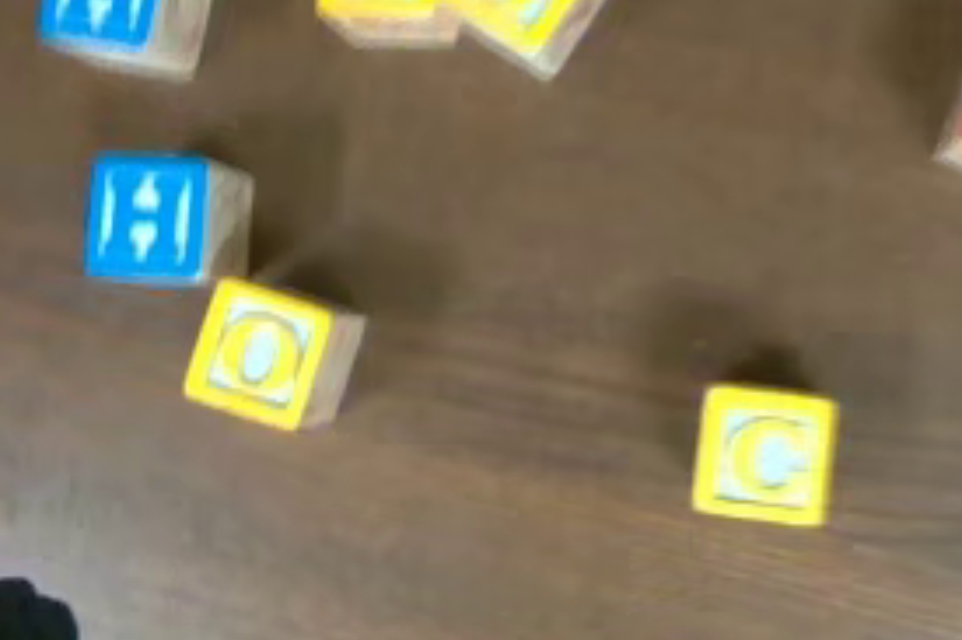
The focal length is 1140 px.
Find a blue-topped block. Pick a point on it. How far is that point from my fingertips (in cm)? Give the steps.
Where the fingertips would meet: at (620, 639), depth ≈ 9.5 cm
Blue-topped block: at (166, 215), depth ≈ 27.9 cm
Ahead = object depth - fingertip depth = 27.9 - 9.5 = 18.4 cm
Right of the fingertips ≈ -11.4 cm
Down from the fingertips ≈ -3.9 cm
Distance = √(ahead² + right² + down²) = √(18.4² + (-11.4)² + (-3.9)²) = 22.0 cm
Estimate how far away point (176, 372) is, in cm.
30.7
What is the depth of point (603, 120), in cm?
30.6
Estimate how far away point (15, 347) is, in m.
0.309
